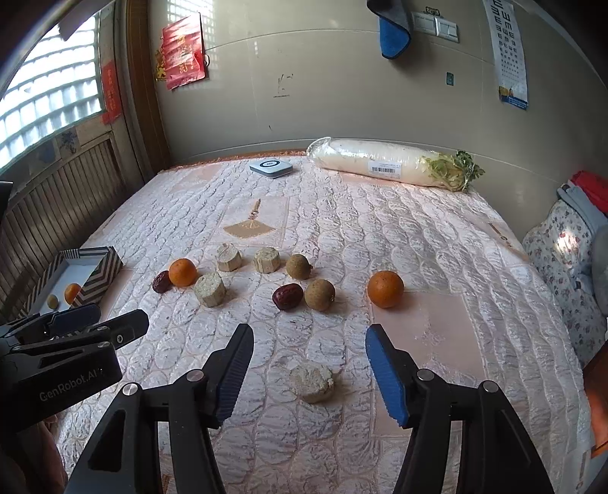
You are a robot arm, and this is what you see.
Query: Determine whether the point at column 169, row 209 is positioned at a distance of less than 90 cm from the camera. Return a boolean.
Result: True
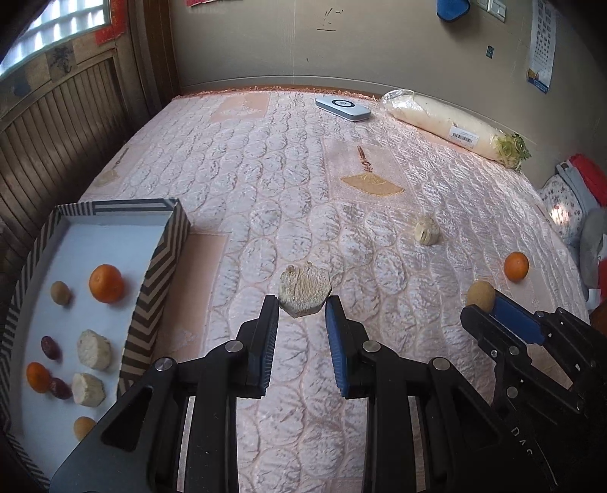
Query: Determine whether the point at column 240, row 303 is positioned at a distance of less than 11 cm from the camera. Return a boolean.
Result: False
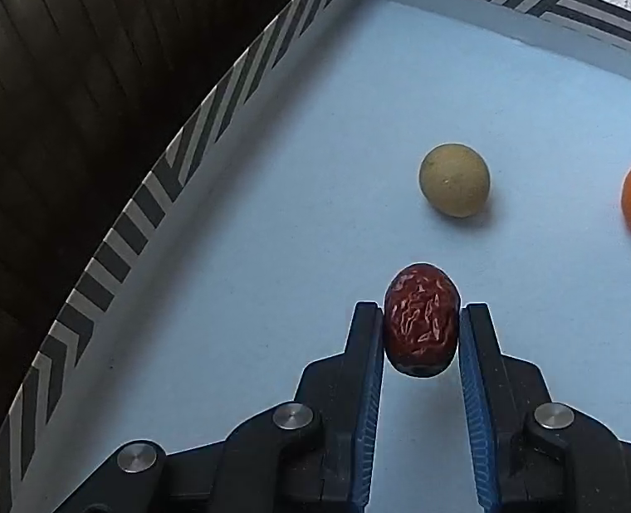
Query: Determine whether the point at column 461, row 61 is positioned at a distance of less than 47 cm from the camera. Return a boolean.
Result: True
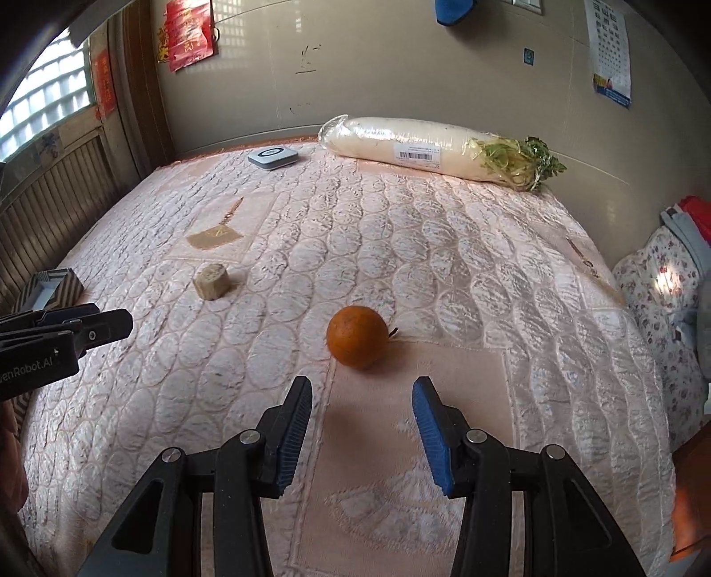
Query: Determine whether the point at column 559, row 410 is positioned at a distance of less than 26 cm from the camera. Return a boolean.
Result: True
